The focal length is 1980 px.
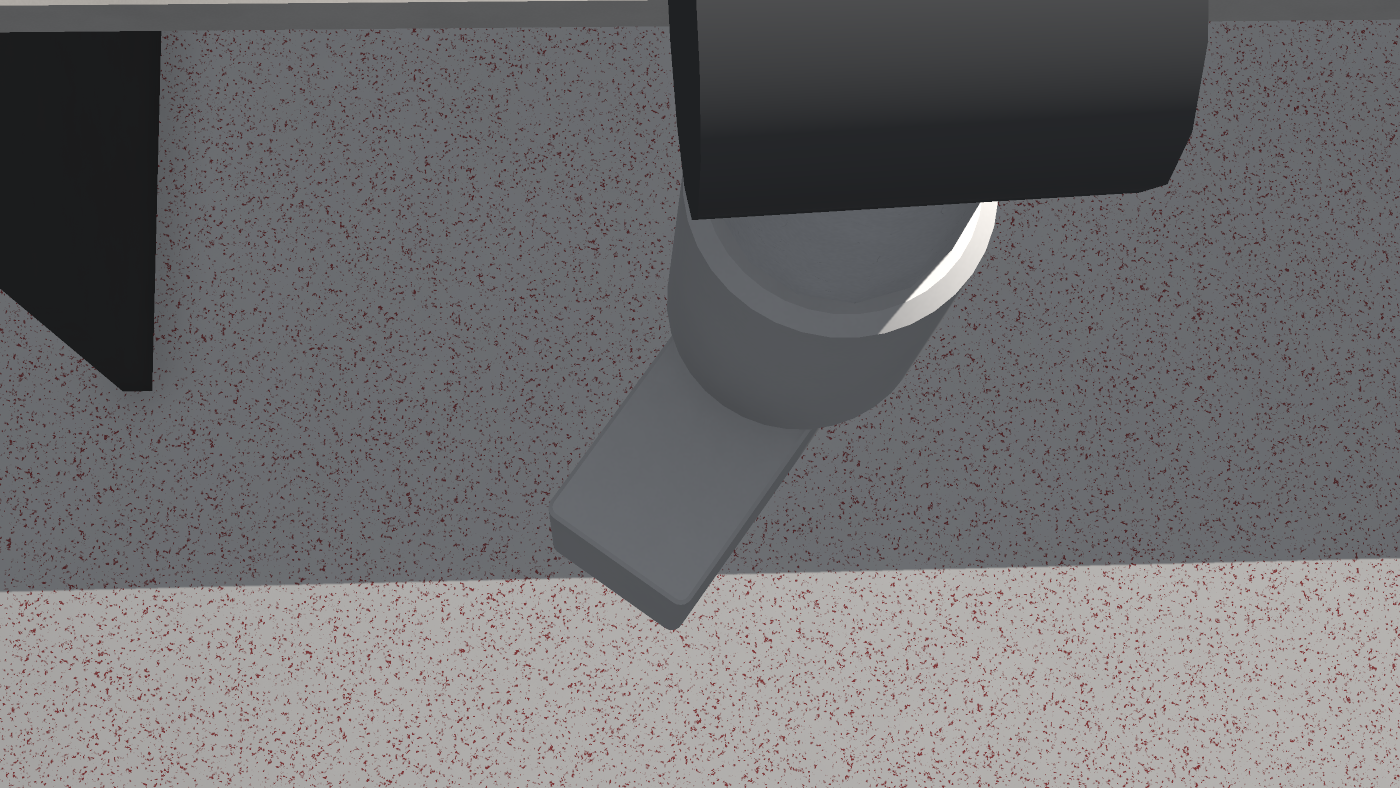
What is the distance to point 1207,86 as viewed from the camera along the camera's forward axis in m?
1.451

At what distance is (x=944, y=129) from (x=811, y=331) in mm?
86

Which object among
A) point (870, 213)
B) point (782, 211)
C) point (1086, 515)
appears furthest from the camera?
point (1086, 515)

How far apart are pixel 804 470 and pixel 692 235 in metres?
1.071

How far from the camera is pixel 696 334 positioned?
0.354 meters

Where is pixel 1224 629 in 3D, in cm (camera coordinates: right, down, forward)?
(36.4, 16.3, 137.3)

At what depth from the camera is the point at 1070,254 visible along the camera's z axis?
1421mm

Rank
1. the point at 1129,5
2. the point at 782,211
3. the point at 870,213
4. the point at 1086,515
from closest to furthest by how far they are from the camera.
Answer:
1. the point at 1129,5
2. the point at 782,211
3. the point at 870,213
4. the point at 1086,515

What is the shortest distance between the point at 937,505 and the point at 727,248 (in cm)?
108.6

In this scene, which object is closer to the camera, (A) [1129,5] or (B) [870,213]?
(A) [1129,5]

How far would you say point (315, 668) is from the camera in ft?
4.385

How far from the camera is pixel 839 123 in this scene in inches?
8.92

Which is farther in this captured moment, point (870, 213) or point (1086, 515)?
point (1086, 515)

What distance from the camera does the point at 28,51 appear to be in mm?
1081

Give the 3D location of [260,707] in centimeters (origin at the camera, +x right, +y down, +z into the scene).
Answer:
(-29.5, 21.1, 133.0)

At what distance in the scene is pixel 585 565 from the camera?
41.0cm

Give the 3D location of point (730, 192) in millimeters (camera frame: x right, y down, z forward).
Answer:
(4, -24, 235)

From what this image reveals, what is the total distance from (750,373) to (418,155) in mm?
1097

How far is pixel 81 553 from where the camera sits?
4.410ft

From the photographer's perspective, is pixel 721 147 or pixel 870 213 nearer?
pixel 721 147

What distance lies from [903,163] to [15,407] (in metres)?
1.233

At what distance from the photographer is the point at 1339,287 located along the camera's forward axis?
4.677 feet

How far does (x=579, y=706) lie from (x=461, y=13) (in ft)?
2.263
